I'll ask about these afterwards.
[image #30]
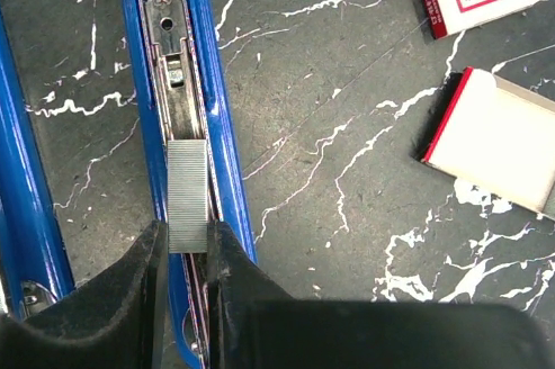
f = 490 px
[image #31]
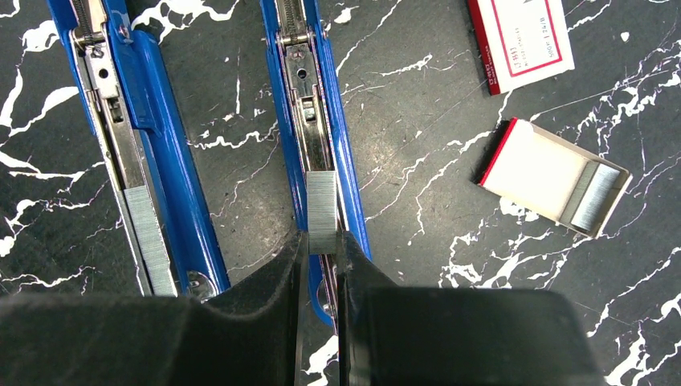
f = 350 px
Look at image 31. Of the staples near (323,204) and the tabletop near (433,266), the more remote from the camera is the tabletop.
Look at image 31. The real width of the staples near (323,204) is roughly 13 mm.
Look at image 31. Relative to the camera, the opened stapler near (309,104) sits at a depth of 153 mm.
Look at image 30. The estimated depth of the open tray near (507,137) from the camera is 186 mm.
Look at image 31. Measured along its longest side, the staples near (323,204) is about 36 mm.
